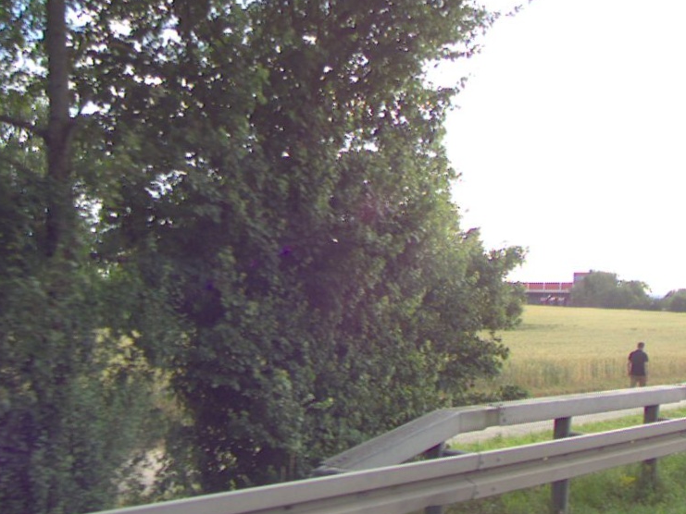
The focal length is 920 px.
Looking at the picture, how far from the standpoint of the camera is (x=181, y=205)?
7409mm

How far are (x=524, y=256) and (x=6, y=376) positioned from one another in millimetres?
7868

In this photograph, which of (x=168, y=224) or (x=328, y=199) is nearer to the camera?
(x=168, y=224)

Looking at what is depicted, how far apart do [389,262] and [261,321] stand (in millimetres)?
2064

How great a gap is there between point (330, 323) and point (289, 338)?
672 mm

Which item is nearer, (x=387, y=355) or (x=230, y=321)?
(x=230, y=321)

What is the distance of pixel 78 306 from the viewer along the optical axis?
21.7 feet

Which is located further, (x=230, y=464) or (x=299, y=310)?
(x=230, y=464)

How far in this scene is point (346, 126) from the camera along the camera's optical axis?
29.8 ft

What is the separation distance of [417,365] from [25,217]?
16.1 feet

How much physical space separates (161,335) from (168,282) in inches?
17.6

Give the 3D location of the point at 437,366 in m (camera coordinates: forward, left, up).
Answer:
(10.38, -0.97, -1.15)

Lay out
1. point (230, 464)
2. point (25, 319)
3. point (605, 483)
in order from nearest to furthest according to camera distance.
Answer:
point (25, 319) < point (230, 464) < point (605, 483)

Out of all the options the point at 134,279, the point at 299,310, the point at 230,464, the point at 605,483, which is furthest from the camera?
the point at 605,483

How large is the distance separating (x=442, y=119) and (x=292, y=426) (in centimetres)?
413

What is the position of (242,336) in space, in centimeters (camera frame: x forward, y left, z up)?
(772, 83, -64)

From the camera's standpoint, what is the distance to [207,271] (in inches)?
302

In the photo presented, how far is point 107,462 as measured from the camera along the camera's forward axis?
14079 mm

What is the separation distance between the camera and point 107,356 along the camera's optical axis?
21.2ft

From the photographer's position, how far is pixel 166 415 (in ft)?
25.6

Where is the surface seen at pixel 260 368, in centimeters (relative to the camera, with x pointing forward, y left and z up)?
(751, 66, -87)

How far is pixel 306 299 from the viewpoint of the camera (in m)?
8.49

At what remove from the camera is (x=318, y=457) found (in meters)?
8.61
